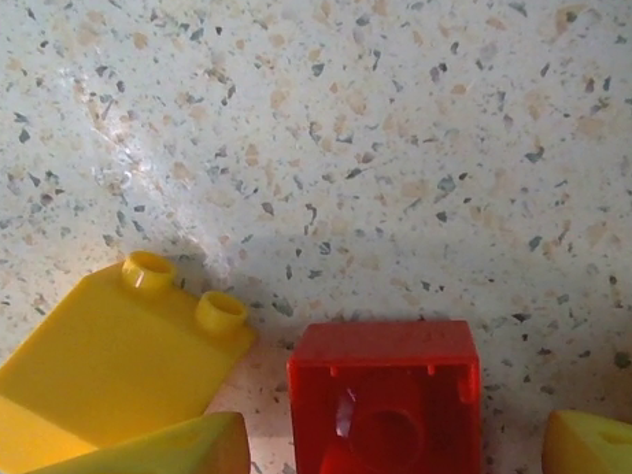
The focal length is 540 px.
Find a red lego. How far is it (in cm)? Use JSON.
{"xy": [383, 392], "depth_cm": 9.1}
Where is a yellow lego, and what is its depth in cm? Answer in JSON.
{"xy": [130, 358], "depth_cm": 9.6}
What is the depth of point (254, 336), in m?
0.112
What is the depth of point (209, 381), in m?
0.099
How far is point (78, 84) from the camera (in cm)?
10.5
